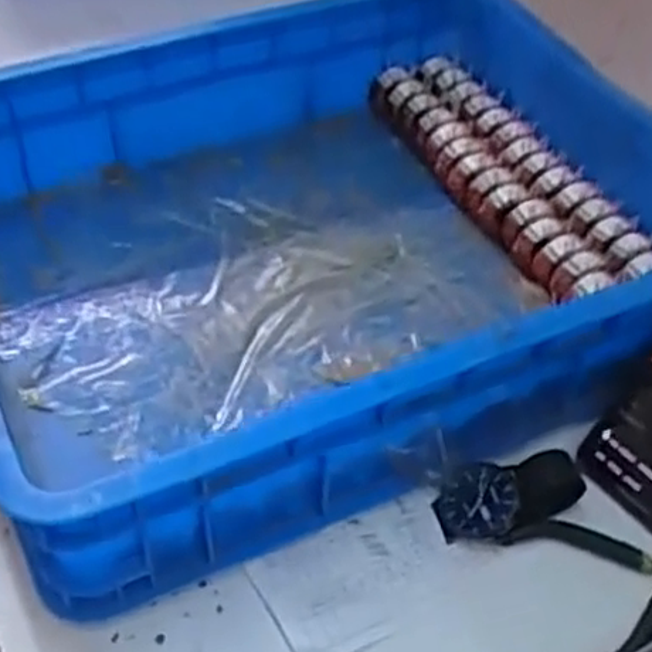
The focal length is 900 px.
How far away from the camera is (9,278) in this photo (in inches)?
21.86

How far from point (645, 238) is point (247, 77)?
282mm

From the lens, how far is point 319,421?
379 millimetres

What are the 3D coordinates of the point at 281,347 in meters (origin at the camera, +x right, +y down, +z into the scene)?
(-0.026, 0.013, 0.526)

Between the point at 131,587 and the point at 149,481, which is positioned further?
the point at 131,587

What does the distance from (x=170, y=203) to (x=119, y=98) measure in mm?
74

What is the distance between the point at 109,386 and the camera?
1.651 feet

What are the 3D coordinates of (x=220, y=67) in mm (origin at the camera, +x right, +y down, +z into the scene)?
(-70, -171, 613)

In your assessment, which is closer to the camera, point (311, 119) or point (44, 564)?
point (44, 564)

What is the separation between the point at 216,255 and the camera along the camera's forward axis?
0.58 m

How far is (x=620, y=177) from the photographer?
22.26 inches

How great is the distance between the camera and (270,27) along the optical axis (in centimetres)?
61.8

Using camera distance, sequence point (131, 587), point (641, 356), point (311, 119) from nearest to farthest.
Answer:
point (131, 587)
point (641, 356)
point (311, 119)

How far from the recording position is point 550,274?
55.4cm

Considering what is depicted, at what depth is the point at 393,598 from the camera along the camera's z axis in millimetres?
428

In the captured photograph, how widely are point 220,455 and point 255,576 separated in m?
0.10

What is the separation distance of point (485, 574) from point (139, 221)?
322 mm

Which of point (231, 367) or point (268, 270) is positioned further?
point (268, 270)

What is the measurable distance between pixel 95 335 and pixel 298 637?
0.729ft

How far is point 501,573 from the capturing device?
1.433 ft

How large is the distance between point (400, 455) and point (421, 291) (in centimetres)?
14.6

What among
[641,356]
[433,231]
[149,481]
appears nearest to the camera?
[149,481]

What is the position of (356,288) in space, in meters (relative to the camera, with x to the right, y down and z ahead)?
(0.019, -0.023, 0.570)
